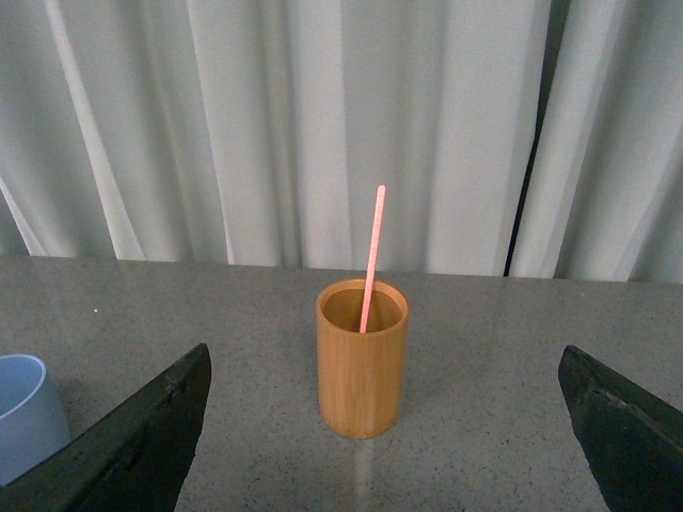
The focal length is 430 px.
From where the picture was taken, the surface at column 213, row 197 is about 0.649 m away.
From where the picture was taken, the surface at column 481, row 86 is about 0.516 m away.
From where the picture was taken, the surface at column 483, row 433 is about 0.407 m away.
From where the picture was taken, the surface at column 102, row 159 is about 0.599 m away.
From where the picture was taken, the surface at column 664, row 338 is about 0.528 m away.
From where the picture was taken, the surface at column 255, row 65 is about 0.540 m away.
